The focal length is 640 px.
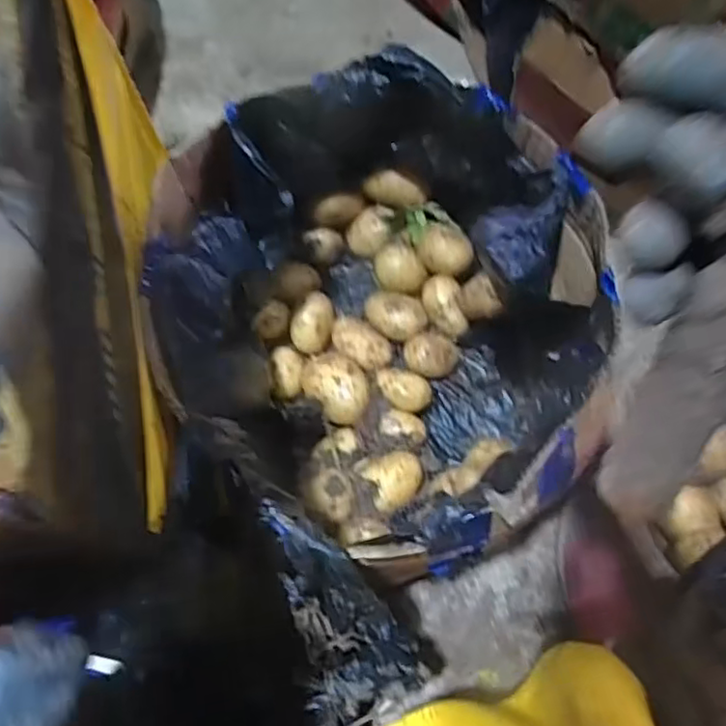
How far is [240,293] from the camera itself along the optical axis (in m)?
0.663

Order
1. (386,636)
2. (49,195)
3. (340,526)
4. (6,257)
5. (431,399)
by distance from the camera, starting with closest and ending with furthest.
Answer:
1. (6,257)
2. (49,195)
3. (386,636)
4. (340,526)
5. (431,399)

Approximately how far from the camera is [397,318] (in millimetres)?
766

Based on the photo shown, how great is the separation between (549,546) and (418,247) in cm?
38.5

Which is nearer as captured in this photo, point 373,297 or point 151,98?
point 373,297

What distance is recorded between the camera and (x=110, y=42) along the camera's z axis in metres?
0.728

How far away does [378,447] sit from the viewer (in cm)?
72.7

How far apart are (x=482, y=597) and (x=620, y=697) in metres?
0.331

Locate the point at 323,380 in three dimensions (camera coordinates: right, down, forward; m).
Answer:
(-0.044, 0.020, 0.728)

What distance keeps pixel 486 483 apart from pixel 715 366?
0.297 m

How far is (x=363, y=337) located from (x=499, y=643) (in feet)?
1.223

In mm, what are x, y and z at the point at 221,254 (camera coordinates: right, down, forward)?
(-135, -104, 614)

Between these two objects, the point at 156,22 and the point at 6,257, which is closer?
the point at 6,257

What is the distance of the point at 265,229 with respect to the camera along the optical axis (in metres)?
0.648

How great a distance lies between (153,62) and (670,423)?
108.7 cm

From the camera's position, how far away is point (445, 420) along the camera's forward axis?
0.771 m

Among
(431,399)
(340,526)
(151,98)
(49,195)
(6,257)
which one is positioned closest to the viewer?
(6,257)

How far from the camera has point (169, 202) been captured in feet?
2.037

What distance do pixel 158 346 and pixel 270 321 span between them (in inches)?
9.74

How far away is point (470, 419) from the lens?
2.540ft

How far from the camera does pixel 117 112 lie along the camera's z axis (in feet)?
2.200

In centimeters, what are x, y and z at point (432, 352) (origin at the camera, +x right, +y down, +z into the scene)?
(8.1, -1.2, 75.2)
